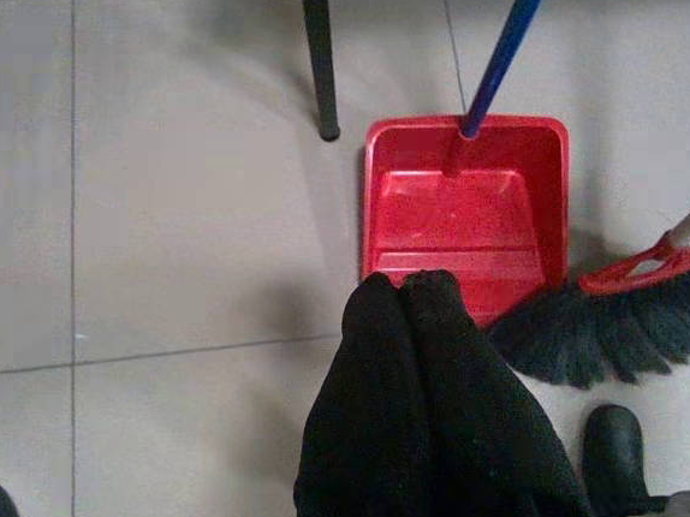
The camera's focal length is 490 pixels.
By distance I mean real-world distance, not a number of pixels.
<question>dist point (x=102, y=310) to point (x=212, y=87)? Round it.</question>
<answer>33 cm.</answer>
<question>dist point (x=594, y=177) to point (x=388, y=414)? Round it.</question>
<answer>64 cm.</answer>
<question>dist point (x=648, y=260) to point (x=607, y=512)? Round it.</question>
<answer>30 cm.</answer>
